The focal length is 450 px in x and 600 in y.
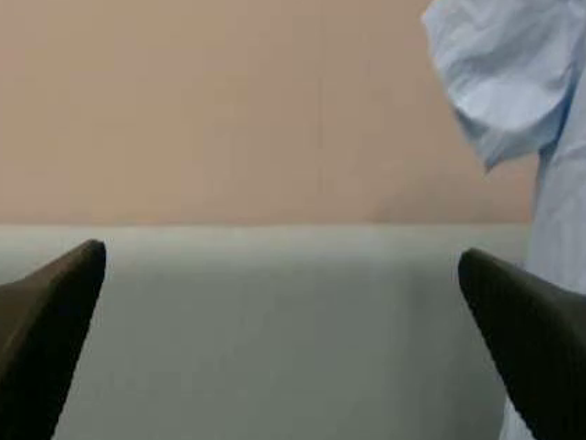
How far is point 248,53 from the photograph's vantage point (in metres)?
0.76

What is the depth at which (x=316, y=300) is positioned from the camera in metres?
0.71

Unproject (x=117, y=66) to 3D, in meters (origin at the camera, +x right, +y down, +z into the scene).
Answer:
(-0.294, -0.192, 0.737)

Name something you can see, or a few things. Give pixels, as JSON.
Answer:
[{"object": "shirt", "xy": [581, 135]}]

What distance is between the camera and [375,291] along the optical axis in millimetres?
720

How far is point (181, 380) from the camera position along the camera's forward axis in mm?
704

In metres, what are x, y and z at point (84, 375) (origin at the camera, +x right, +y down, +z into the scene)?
(-0.336, 0.187, 0.682)

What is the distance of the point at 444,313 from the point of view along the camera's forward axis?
28.82 inches

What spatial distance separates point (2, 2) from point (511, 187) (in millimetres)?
895

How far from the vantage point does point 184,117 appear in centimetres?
76.4

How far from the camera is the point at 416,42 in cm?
78.1

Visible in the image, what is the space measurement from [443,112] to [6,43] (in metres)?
0.74

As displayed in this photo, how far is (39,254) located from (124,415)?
23.7 centimetres

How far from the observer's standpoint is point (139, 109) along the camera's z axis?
752 millimetres

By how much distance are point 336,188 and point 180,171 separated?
0.897 feet
